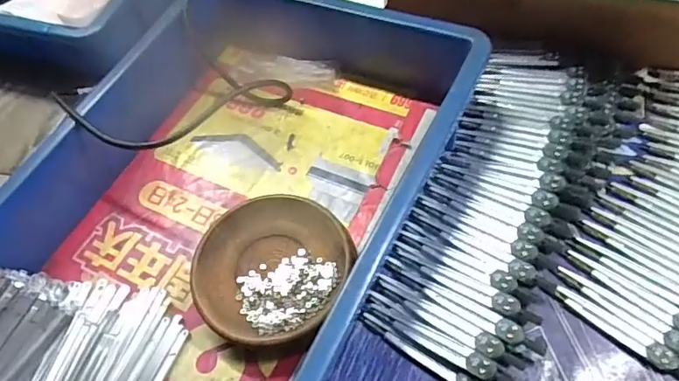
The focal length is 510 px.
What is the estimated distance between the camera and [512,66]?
46.2 centimetres

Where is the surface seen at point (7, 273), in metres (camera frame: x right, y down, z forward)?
(-0.246, 0.061, 0.380)

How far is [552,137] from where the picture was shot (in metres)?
0.413

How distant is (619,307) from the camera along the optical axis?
0.349 m

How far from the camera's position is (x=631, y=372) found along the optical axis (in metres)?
0.332

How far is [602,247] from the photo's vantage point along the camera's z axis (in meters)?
0.374

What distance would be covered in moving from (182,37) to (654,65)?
42.0 cm

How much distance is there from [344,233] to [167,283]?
0.147 metres

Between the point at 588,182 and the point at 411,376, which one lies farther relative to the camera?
the point at 588,182

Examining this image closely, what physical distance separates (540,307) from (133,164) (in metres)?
0.363

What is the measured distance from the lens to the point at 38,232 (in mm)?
413

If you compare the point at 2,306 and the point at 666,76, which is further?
the point at 666,76

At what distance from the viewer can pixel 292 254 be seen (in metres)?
0.384

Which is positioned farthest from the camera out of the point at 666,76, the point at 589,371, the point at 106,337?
the point at 666,76

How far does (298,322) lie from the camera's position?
0.348 meters

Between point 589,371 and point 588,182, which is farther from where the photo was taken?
point 588,182

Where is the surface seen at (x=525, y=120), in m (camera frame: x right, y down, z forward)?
(0.157, -0.059, 0.433)

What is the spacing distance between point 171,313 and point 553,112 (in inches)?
13.61

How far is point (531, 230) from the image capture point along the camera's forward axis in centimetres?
37.1

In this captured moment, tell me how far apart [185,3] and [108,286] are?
0.257 m

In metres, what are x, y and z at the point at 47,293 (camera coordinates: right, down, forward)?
(-0.215, 0.076, 0.379)

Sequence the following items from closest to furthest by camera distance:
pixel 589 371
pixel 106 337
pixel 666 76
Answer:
pixel 589 371 < pixel 106 337 < pixel 666 76

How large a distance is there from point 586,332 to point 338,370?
17.1cm
